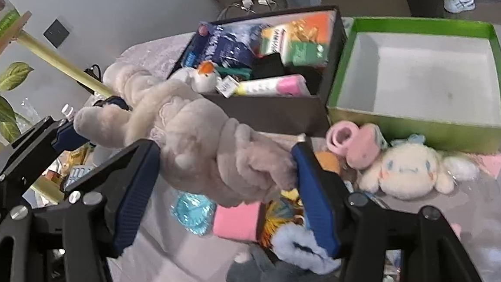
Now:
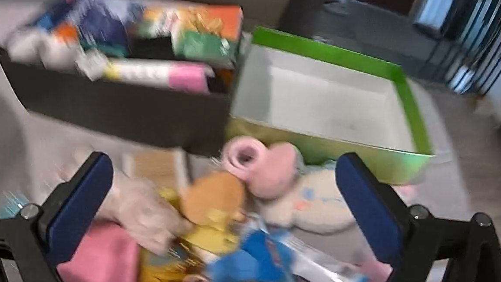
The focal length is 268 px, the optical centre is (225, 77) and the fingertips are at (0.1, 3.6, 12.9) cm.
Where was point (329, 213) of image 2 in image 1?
[404, 182]
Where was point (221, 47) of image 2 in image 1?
[317, 51]
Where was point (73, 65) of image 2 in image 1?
[213, 88]
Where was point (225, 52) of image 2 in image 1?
[321, 55]
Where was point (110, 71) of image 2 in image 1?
[238, 88]
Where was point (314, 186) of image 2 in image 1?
[394, 158]
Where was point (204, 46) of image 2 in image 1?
[305, 53]
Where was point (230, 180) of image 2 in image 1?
[329, 156]
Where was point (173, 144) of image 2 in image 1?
[299, 131]
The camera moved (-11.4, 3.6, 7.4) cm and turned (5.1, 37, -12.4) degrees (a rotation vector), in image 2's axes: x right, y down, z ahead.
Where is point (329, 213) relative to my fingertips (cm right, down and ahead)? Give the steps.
In image 1: (404, 182)
Lens distortion: too large to triangulate
Depth by eye ≈ 23.9 cm
Right of the camera ≈ 10.8 cm
Down from the camera ≈ 14.2 cm
Offset = (right, down, depth) − fingertips = (10.8, 14.2, 23.9) − (0.1, 3.6, 12.9) = (10.7, 10.6, 11.0) cm
Between the fingers? no
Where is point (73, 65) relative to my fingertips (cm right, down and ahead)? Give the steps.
In image 1: (213, 88)
Lens distortion: too large to triangulate
Depth by eye ≈ 27.3 cm
Right of the camera ≈ -17.7 cm
Down from the camera ≈ -1.4 cm
Offset = (right, down, depth) − fingertips = (-17.7, -1.4, 27.3) − (0.1, 3.6, 12.9) = (-17.8, -5.0, 14.4) cm
Between the fingers? no
